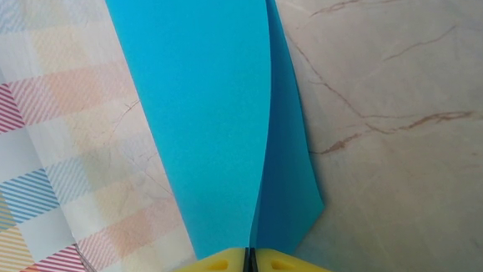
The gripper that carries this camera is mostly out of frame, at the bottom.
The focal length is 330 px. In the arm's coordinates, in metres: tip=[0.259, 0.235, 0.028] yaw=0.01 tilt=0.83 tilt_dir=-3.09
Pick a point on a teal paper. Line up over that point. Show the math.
Teal paper: at (190, 2)
Spot straight below the gripper: (281, 240)
Offset right in the image ≈ -0.042 m
Offset up in the image ≈ 0.066 m
Image right, in the arm's axes = (cos(yaw), sin(yaw)) = (cos(0.01), sin(0.01)) = (1.000, 0.010)
Image up, in the arm's axes = (-sin(yaw), cos(yaw)) = (-0.010, 1.000)
Move = offset right * image right + offset up * image up = -0.042 * (1.000, 0.010) + 0.066 * (-0.010, 1.000) = (-0.043, 0.066) m
New position = tip + move = (0.259, 0.235) + (-0.043, 0.066) = (0.216, 0.301) m
Length of the move = sqrt((-0.043)^2 + 0.066^2) = 0.079 m
Lined up already (within 0.02 m)? 0.079 >= 0.02, so no
